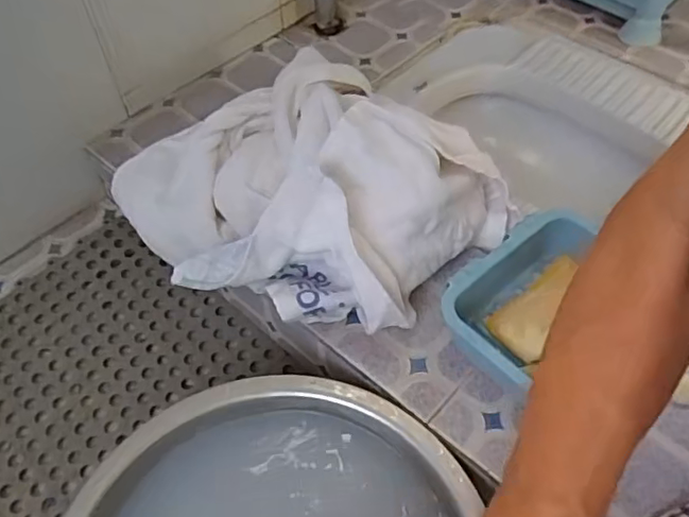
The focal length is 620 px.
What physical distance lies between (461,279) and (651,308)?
0.225 metres

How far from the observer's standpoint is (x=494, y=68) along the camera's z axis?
2.697 ft

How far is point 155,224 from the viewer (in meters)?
0.619

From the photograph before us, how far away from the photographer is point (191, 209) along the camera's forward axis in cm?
59.0

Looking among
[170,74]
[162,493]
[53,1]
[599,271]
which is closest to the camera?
[599,271]

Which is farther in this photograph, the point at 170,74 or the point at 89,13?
the point at 170,74

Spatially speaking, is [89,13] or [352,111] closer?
[352,111]

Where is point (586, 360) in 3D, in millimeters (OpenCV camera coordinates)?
(122, 52, 311)

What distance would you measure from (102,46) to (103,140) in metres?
0.110

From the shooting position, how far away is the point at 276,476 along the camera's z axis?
506 mm

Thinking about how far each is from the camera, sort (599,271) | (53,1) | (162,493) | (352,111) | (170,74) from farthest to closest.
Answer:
(170,74) > (53,1) > (352,111) > (162,493) > (599,271)

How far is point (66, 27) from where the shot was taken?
679 millimetres

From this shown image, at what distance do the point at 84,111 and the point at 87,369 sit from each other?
30.2cm

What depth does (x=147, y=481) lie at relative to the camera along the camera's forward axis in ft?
1.620

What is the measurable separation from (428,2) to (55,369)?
2.265 ft

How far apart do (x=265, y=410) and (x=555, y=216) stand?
314 mm

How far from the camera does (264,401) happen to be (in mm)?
535

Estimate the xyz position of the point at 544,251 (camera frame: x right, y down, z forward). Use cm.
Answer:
(18.7, -0.7, 57.8)

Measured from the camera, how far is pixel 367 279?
1.648 feet

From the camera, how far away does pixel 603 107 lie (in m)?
0.765

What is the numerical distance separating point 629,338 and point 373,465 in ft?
0.865

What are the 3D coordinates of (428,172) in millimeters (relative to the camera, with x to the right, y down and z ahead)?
(75, -77, 552)
